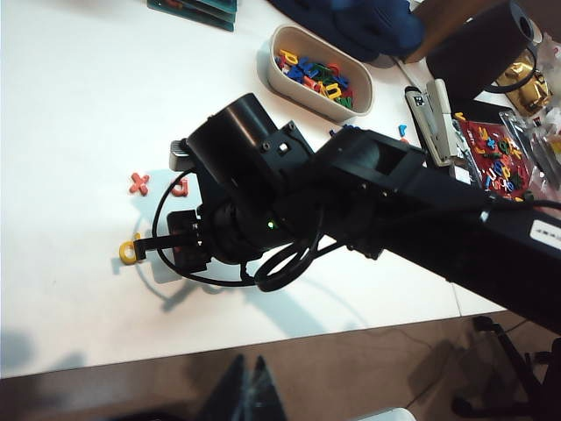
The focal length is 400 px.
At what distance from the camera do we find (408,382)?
4.726ft

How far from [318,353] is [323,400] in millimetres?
138

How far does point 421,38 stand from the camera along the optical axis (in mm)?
736

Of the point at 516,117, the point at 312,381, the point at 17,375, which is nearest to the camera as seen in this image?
the point at 17,375

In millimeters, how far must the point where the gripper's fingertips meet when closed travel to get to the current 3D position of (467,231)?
165

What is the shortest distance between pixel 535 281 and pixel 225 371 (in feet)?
3.55

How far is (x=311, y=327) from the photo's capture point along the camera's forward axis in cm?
51.2

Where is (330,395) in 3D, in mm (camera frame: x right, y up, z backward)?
(138, -589, -1283)

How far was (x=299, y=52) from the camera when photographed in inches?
25.79

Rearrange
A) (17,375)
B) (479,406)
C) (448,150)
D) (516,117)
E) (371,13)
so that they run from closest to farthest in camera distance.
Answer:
(17,375)
(371,13)
(448,150)
(516,117)
(479,406)

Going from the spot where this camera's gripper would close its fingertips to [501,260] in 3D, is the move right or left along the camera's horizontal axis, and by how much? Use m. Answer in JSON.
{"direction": "right", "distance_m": 0.124}

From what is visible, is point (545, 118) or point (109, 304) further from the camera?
point (545, 118)

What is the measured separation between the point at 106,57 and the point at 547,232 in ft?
1.69

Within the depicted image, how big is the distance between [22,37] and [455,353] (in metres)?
1.68

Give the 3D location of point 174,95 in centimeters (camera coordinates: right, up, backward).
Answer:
(-15.2, 15.6, -53.5)

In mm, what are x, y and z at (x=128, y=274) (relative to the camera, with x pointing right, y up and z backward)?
(-172, -67, -430)

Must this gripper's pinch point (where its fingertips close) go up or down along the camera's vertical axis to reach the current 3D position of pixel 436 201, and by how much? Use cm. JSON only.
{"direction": "up", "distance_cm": 4.4}

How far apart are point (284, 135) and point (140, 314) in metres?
0.27

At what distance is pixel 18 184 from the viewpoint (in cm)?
41.0

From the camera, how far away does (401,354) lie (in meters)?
1.47

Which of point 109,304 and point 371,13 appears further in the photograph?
point 371,13

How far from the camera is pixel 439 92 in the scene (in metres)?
0.73

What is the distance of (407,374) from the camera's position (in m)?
1.45

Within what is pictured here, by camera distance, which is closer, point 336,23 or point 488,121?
point 336,23

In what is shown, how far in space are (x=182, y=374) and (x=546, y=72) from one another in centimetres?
126.1

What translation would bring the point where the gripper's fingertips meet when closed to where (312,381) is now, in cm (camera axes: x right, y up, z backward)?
(8.7, -50.3, -117.4)

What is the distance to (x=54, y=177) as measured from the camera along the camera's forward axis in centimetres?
42.9
